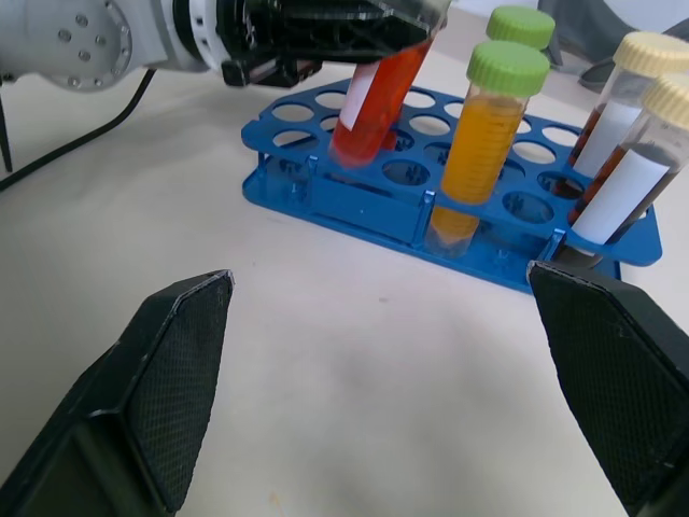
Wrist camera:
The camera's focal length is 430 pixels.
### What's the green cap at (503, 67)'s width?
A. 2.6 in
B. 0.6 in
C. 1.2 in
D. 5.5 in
C

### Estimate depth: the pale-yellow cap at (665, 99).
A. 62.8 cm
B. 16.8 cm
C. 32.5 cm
B

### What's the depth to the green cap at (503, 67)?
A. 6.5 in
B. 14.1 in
A

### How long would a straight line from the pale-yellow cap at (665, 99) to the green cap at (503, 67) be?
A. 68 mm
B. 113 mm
A

